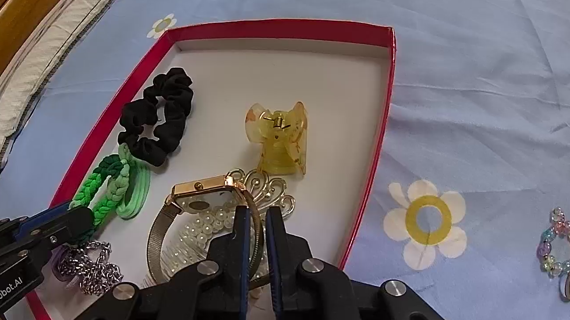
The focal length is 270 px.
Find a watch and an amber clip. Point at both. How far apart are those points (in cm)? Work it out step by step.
Watch: at (201, 194), depth ≈ 12.5 cm
Amber clip: at (281, 136), depth ≈ 13.9 cm
Offset in the image plane ≈ 4.8 cm
Depth offset = 13.9 - 12.5 = 1.4 cm
Total distance = sqrt(offset in the image plane^2 + depth offset^2) = sqrt(4.8^2 + 1.4^2) = 5.0 cm
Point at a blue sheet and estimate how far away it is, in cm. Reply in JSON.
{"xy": [467, 61], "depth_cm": 14.0}
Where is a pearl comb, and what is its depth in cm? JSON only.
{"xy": [201, 230], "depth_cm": 13.4}
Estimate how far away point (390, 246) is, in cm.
11.2
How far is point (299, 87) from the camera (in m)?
0.18
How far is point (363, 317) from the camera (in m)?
0.06
